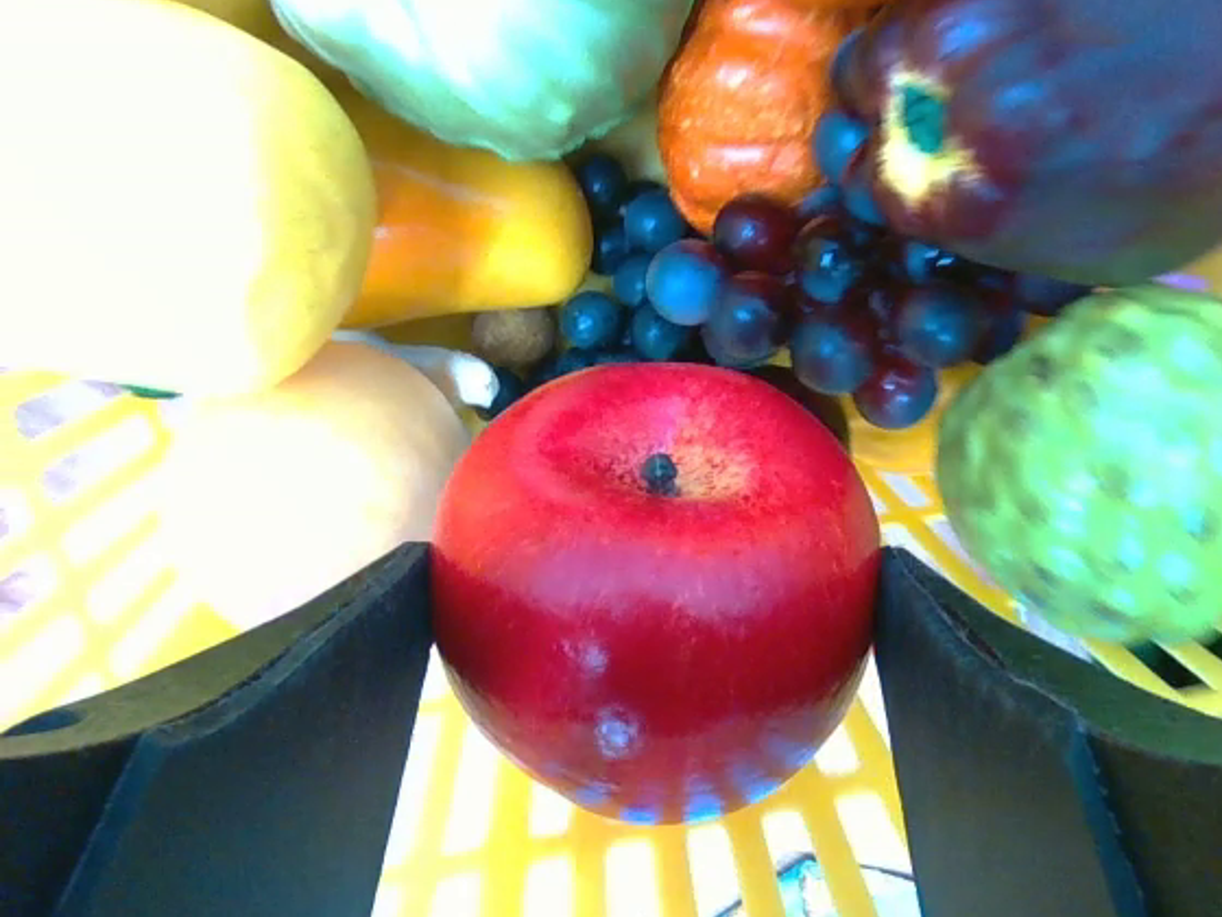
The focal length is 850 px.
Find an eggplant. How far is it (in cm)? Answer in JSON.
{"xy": [1087, 134], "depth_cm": 12.9}
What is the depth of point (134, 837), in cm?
6.7
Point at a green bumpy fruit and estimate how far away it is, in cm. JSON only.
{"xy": [1131, 463], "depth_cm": 15.4}
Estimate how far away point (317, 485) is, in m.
0.194
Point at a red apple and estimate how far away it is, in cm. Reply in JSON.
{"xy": [657, 540], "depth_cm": 12.0}
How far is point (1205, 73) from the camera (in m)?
0.126
